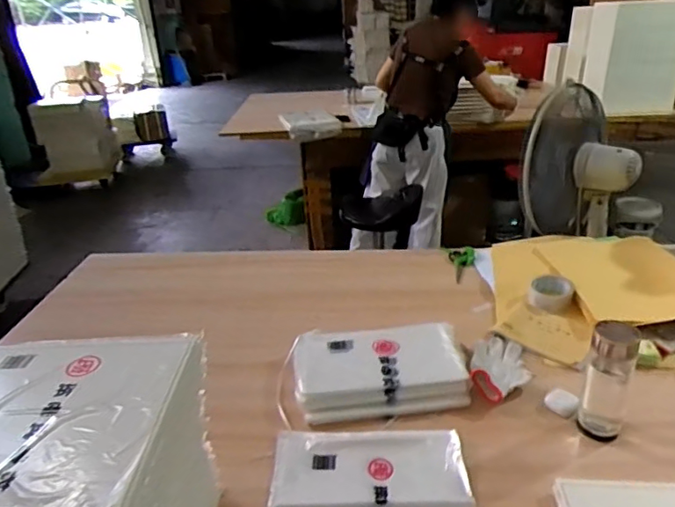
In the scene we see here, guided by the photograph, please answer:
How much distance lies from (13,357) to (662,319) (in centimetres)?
113.7

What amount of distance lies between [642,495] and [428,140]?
2160 mm

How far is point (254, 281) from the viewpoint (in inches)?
54.50

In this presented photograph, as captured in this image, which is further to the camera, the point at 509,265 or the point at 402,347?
the point at 509,265

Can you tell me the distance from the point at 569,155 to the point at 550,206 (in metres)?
0.18

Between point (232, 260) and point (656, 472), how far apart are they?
42.26 inches

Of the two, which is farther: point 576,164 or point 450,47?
point 450,47

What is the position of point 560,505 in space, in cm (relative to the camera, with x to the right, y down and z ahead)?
(30.9, 34.9, 75.1)

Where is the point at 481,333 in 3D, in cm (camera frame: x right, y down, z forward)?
(31.1, 17.2, 117.2)

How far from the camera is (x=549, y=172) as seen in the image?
1.66m

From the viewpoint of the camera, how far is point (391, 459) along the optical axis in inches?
33.89

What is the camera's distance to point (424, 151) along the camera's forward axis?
2.75 m

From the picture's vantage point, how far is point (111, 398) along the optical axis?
22.74 inches

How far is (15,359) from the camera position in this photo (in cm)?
65.5

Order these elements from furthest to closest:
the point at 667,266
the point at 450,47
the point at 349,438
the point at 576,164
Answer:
the point at 450,47
the point at 576,164
the point at 667,266
the point at 349,438

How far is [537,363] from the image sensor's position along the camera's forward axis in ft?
3.46

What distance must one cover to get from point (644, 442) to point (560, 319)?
1.124ft

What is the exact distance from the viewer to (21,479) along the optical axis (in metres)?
0.48

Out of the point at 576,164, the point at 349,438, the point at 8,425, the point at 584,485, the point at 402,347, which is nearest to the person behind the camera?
the point at 8,425

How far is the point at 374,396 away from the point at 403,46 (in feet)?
6.88

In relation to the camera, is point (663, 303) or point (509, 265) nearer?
point (663, 303)

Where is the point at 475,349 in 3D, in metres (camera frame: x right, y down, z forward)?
(0.283, 0.195, 1.108)

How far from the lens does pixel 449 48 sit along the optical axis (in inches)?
102.34
